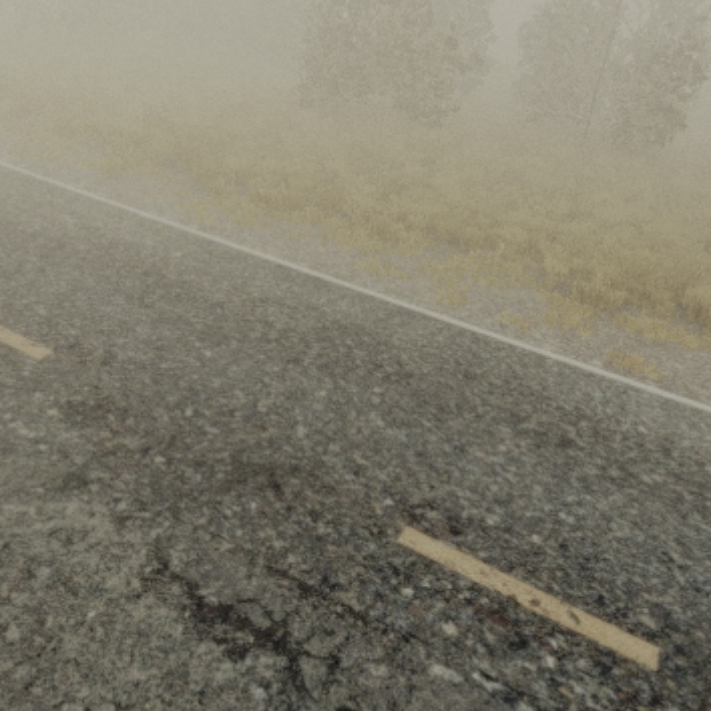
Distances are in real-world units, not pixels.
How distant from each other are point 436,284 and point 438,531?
197 inches

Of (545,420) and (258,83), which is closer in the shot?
(545,420)

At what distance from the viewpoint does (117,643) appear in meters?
3.64

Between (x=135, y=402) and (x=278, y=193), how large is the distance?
6442mm

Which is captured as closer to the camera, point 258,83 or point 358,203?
point 358,203

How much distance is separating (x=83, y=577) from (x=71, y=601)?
159 millimetres

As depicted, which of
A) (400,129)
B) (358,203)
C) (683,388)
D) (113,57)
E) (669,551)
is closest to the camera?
(669,551)

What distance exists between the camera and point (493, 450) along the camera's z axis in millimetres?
5585

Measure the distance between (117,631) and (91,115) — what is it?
13349 mm

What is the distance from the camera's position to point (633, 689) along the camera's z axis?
3.92 meters

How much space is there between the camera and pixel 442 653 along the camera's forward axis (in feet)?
12.8

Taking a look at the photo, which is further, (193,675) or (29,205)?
(29,205)

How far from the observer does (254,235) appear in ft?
31.7

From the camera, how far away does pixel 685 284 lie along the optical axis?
9.54 metres

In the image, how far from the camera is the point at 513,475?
5354 mm

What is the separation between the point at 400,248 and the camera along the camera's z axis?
997cm

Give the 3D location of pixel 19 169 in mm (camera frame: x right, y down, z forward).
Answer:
(-5673, -3142, 10257)

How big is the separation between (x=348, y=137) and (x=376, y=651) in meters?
13.0

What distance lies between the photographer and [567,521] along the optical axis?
500cm

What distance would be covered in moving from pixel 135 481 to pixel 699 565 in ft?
13.1

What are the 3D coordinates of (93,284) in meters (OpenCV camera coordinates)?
(-2.93, -0.82, 7.00)

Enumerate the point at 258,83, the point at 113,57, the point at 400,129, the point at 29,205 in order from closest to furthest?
the point at 29,205
the point at 400,129
the point at 258,83
the point at 113,57
